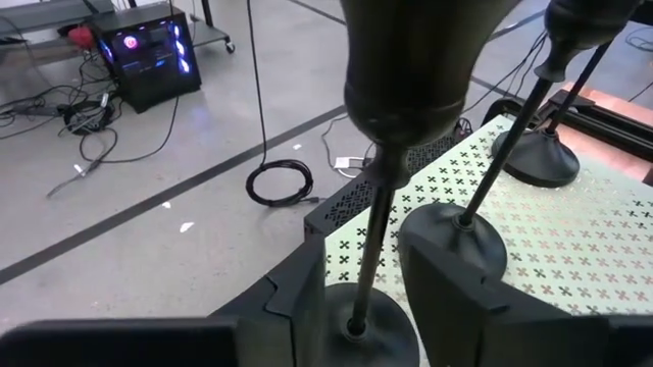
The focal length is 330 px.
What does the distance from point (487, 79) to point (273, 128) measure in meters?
1.551

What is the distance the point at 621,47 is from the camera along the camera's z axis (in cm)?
261.3

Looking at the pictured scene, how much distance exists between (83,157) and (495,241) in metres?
2.045

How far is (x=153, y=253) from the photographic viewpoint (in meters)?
1.311

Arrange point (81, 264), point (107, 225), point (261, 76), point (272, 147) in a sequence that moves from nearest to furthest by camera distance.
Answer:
1. point (81, 264)
2. point (107, 225)
3. point (272, 147)
4. point (261, 76)

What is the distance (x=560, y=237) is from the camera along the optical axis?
22.1 cm

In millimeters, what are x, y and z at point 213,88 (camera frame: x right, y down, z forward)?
(-768, -661, 2193)

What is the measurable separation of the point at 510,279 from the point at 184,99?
224.0 cm

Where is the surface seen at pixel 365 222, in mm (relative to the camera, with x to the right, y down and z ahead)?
(25, 25, 229)

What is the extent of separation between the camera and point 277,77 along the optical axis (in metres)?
2.287

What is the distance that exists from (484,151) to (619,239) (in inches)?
4.28

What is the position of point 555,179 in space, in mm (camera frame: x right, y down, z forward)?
(176, -6, 255)

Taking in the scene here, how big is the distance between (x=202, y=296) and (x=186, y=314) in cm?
7.9

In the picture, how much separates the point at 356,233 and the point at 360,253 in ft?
0.052

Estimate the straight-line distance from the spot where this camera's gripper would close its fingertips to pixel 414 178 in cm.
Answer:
16.2

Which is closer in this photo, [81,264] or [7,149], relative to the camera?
[81,264]

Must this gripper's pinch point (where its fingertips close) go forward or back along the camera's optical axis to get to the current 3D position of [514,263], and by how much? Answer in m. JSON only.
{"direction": "forward", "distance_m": 0.095}

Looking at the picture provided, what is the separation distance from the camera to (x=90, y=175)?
5.282ft

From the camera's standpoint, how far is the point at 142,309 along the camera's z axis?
45.40 inches

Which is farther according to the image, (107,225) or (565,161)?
(107,225)

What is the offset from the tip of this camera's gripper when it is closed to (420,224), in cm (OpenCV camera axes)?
(5.0, 0.6, 10.8)

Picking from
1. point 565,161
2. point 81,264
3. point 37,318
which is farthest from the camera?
point 81,264

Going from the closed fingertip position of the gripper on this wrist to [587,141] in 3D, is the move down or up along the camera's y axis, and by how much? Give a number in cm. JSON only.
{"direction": "up", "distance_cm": 9.2}

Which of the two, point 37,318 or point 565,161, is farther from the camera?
point 37,318

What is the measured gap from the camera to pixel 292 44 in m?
2.657

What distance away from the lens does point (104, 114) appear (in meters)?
1.931

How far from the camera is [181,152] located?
5.707 ft
